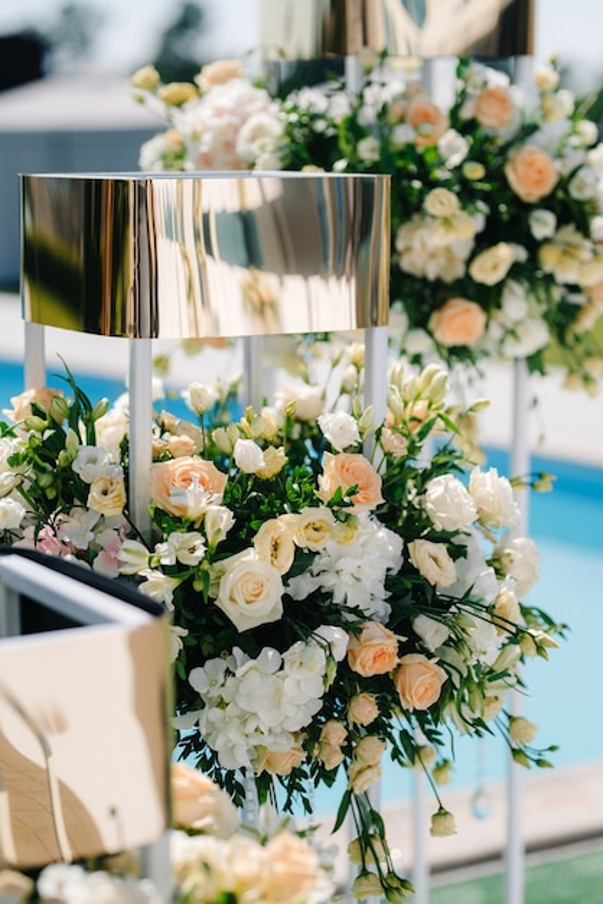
**Question:** Width across the vertical support rod at (140, 433), please. I need it in meters.
**Answer:** The vertical support rod at (140, 433): about 0.02 meters.

**Question:** How wide should I open the fingers to get around the cream rose at (250, 591)? I need it in meters.
**Answer:** About 0.07 meters, judging by the image.

**Question:** Next: overall length of the white flower cluster at (263, 696). I need it in meters.
**Answer:** Around 0.16 meters, longest side.

